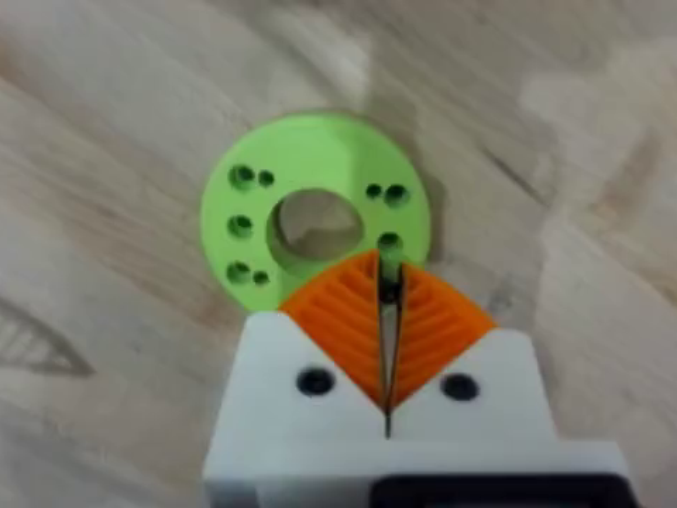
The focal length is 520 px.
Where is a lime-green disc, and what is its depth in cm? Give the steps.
Pixel: (316, 150)
Endpoints: (202, 237), (414, 171)
Size in pixels = sqrt((414 - 202)^2 + (237 - 171)^2) = 222 px
True size: about 9.0 cm
Depth = focal length * true size / size in pixels = 520 * 9.0 / 222 = 21.1 cm
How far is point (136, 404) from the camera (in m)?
0.25
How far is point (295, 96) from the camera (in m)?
0.20
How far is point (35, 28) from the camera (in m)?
0.20
